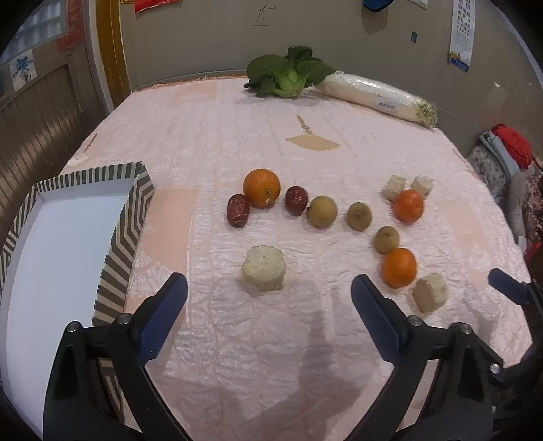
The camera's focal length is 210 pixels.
Side to side, the width of the pale round chunk is about 3.0 centimeters.
In terms of distance to the camera, between the striped box and the plastic-wrapped white radish the larger belongs to the plastic-wrapped white radish.
Taking depth into account, the bok choy near column 288, row 73 and the striped box near column 122, row 237 are 38.3 centimeters apart.
The real-world distance between the plastic-wrapped white radish near column 377, row 95 and the pale round chunk near column 265, row 273 is approximately 42.8 centimeters.
